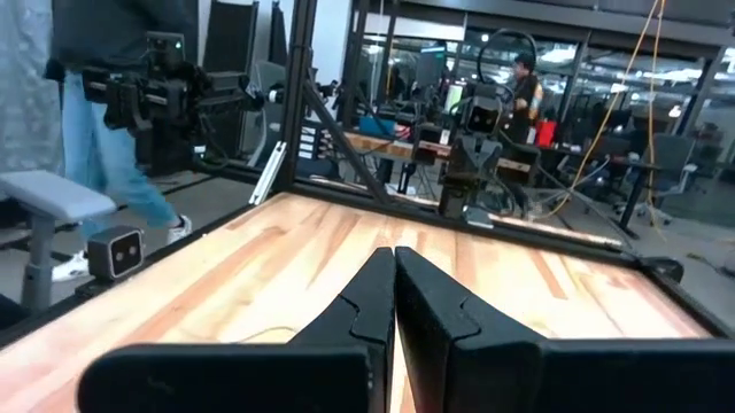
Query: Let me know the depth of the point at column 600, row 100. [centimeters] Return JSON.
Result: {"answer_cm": 436.7}
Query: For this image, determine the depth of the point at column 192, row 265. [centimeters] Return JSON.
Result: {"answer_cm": 46.4}
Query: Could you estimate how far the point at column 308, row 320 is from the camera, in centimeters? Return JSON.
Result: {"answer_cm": 40.0}
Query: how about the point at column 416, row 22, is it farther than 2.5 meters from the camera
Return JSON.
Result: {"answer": true}
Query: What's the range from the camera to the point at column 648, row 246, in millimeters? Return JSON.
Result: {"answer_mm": 3840}
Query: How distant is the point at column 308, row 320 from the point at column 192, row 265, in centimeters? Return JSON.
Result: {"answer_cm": 17.4}
